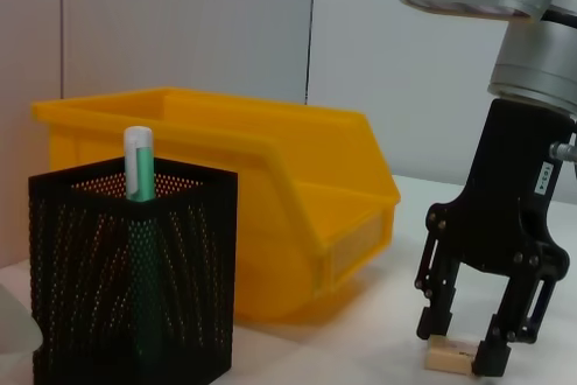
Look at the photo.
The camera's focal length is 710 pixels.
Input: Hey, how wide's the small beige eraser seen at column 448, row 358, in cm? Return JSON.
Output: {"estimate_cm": 1.9}
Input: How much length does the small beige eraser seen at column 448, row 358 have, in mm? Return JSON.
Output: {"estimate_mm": 27}
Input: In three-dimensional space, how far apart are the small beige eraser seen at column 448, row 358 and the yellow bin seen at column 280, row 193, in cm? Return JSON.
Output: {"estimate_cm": 13.4}
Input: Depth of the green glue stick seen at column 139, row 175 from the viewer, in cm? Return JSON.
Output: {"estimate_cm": 38.3}
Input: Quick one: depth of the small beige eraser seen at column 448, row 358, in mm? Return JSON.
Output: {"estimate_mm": 401}
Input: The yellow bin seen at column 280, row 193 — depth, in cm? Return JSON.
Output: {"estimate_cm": 41.7}
